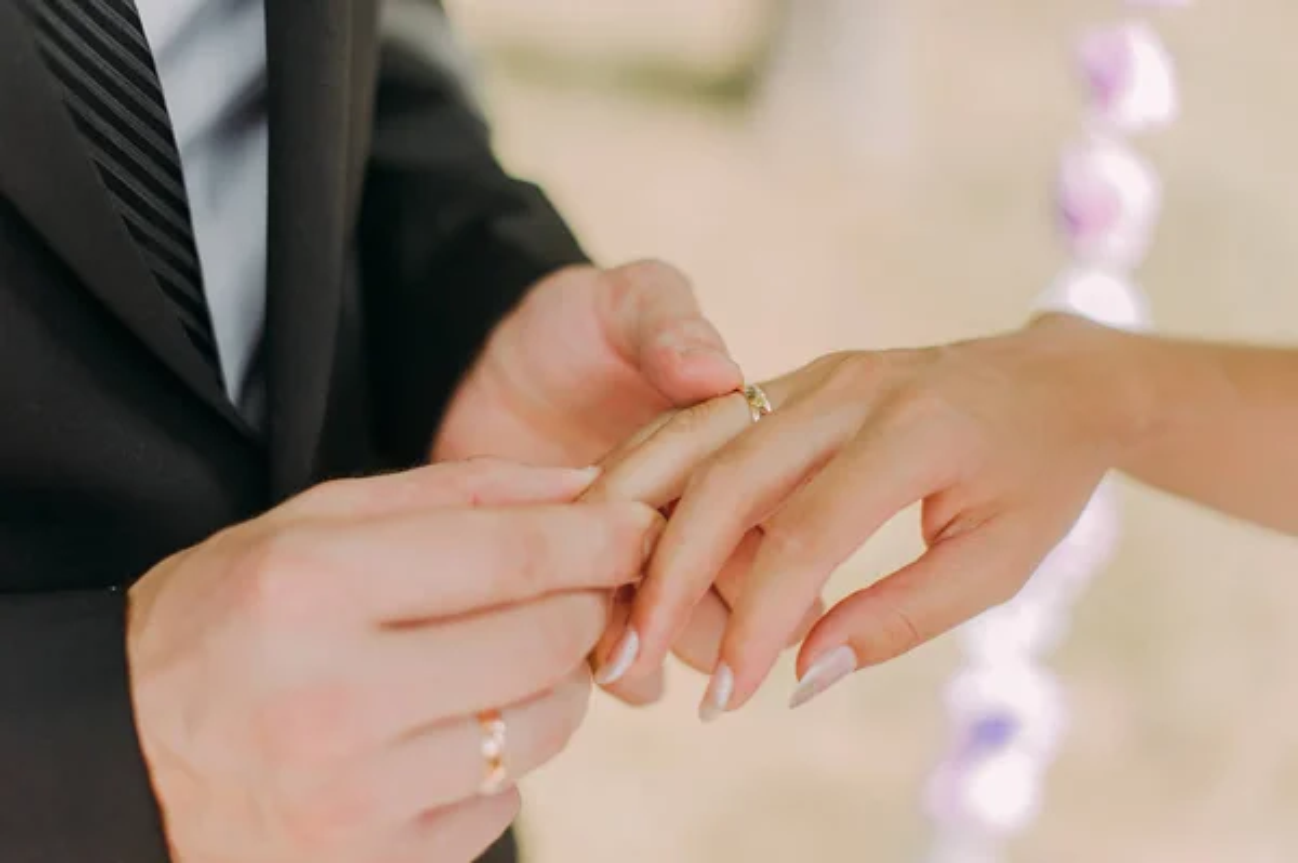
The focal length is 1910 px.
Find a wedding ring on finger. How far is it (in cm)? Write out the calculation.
Location: (492, 753)
Edge pixels: (492, 710), (494, 794)
Apparent size = √((494 − 492)² + (794 − 710)²) = 84 px
Real size ≈ 2.1 cm
Depth = focal length × real size ÷ apparent size = 1910 × 2.1 ÷ 84 = 47.8 cm
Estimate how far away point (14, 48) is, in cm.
44.7
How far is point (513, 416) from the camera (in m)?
0.628
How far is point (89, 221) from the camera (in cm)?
46.1
